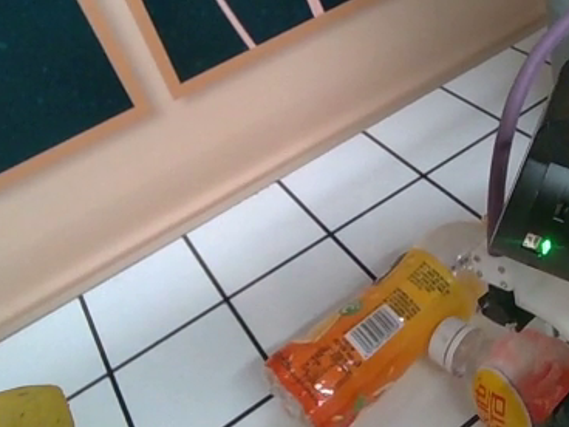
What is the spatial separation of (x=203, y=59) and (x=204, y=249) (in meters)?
0.17

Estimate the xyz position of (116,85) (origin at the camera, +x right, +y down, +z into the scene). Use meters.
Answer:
(-0.135, -0.105, 0.517)

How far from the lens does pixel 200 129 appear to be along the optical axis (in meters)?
0.57

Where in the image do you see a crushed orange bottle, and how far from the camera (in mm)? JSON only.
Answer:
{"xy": [364, 344], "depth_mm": 360}

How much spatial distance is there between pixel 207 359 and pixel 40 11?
0.923 feet

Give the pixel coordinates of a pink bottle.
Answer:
(540, 370)

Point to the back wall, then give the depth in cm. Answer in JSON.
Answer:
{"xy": [181, 146], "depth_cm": 57.1}

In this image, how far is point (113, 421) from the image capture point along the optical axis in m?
0.45

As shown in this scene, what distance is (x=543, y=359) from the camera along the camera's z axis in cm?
28.8

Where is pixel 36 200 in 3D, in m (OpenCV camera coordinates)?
(-0.204, -0.011, 0.535)

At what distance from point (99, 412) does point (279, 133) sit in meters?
0.30

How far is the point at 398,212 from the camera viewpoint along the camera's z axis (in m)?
0.51

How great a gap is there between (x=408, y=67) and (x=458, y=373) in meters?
0.38

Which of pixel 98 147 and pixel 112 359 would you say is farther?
pixel 98 147

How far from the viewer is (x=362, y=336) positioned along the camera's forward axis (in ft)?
1.19

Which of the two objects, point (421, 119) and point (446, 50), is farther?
point (446, 50)

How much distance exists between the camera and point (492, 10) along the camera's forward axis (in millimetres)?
660

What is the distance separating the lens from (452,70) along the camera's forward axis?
654 mm

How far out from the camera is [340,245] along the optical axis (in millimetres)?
503

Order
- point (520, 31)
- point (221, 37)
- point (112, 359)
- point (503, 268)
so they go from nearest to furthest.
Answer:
point (503, 268)
point (112, 359)
point (221, 37)
point (520, 31)
